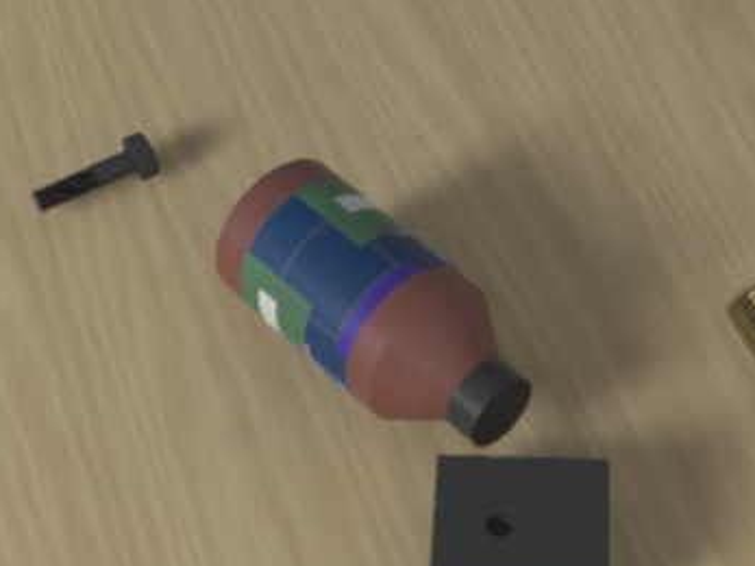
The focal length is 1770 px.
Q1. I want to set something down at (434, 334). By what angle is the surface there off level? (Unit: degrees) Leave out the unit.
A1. 36

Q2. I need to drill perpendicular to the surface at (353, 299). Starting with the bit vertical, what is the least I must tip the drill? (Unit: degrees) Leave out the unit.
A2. 31

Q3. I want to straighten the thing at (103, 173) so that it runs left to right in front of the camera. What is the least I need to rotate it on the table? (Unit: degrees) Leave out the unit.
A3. 30

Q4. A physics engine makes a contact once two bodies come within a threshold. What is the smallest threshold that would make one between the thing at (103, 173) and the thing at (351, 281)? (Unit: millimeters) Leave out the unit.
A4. 74

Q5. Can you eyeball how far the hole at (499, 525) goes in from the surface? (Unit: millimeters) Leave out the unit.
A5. 5

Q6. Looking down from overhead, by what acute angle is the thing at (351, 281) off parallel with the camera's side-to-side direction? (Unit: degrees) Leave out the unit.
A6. 48

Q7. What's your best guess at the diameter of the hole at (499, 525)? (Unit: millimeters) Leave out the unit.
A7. 10

